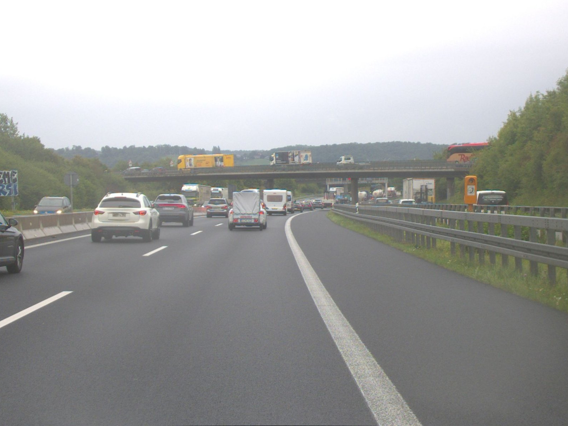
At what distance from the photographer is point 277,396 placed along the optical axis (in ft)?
30.4

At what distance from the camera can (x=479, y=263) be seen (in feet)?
91.2

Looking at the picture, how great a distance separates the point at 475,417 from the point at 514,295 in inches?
425

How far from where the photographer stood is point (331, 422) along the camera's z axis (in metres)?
8.28

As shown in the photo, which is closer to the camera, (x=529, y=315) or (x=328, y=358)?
(x=328, y=358)

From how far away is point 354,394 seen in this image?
9.39m

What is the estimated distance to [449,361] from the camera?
37.6 ft

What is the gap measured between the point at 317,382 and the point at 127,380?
157cm

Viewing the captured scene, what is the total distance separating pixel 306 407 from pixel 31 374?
2.79 m

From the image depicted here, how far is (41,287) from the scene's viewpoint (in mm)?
19599

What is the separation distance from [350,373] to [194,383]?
1.45m

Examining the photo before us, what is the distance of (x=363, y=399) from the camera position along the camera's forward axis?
9306 millimetres

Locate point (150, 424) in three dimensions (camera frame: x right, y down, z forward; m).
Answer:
(-0.89, 1.41, 8.13)

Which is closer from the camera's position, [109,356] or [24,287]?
[109,356]

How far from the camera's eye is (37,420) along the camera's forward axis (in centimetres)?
823

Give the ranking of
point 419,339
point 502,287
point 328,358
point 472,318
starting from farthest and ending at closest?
point 502,287 > point 472,318 > point 419,339 > point 328,358

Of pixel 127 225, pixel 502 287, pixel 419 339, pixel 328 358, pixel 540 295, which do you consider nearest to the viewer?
pixel 328 358

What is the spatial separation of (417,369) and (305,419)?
106 inches

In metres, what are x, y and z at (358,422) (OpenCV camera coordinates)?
(0.50, 1.41, 8.23)

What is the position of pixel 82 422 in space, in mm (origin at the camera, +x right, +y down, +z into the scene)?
(-1357, 1407, 8186)

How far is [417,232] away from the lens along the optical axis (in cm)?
4247

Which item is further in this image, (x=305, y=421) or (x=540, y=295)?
(x=540, y=295)

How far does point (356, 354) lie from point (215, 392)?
265 cm
